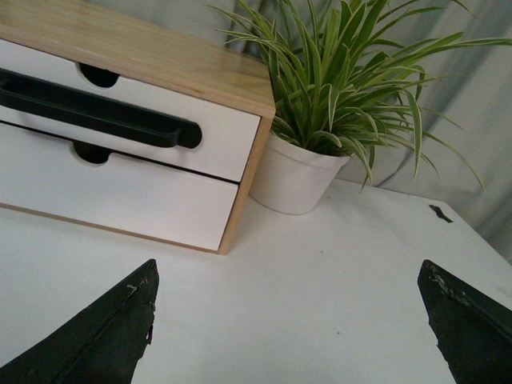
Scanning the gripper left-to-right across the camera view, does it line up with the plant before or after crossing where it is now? after
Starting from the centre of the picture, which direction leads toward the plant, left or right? right
